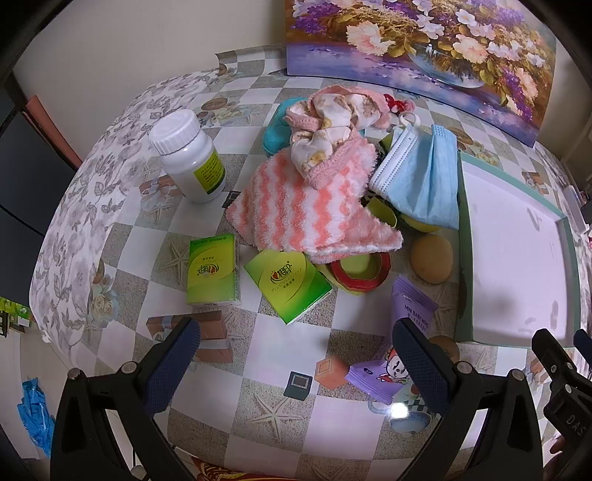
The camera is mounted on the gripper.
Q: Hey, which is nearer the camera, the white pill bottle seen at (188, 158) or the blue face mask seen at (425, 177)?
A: blue face mask
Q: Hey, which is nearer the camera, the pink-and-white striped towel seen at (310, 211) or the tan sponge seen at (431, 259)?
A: pink-and-white striped towel
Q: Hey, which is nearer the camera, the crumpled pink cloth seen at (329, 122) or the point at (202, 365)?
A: crumpled pink cloth seen at (329, 122)
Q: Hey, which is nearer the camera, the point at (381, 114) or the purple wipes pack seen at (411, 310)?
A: point at (381, 114)
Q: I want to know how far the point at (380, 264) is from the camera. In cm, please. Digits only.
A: 19.2
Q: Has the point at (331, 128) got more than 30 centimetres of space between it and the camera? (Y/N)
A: N
